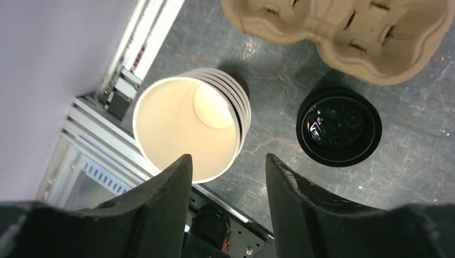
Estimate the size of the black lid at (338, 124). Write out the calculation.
Physical span ~ 9.2 cm
Edges: (334, 166), (343, 87)
Apparent span = sqrt((343 - 334)**2 + (166 - 87)**2) = 80 px
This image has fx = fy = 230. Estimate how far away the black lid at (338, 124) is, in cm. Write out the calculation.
Distance from the camera = focal length * physical span / apparent span = 230 * 9.2 / 80 = 26.4 cm
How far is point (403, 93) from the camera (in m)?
0.30
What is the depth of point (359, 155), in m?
0.26
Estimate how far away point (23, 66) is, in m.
0.27
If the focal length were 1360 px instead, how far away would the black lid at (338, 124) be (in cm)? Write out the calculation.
Distance from the camera = focal length * physical span / apparent span = 1360 * 9.2 / 80 = 156.4 cm
